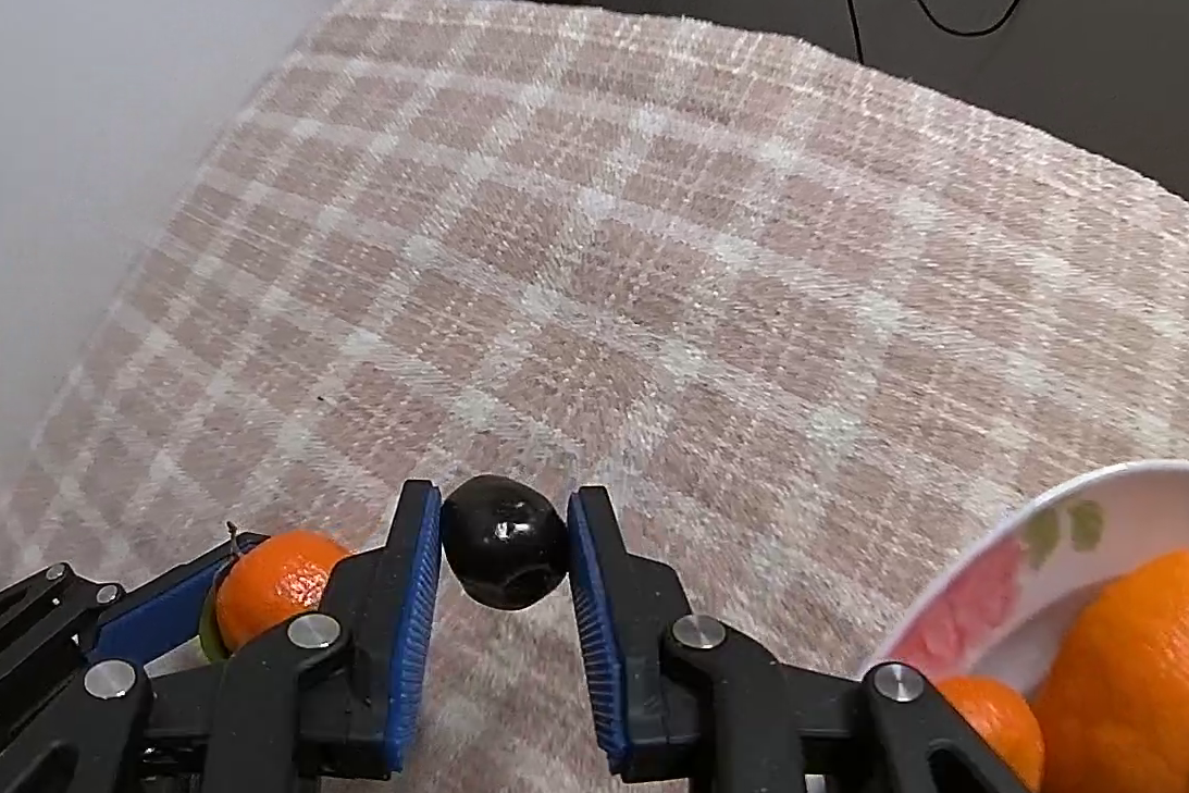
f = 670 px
To drag a cursor across this photo from the small orange fruit at (276,578) to the small black round fruit at (506,543), which way would you move the mouse, right or left?
[A] left
[B] right
B
Suppose someone mistakenly exchanged the positions of the small orange fruit at (276,578) and the small black round fruit at (506,543). Would the small orange fruit at (276,578) end up on the left or right of the small black round fruit at (506,543) from this camera's view?
[A] left
[B] right
B
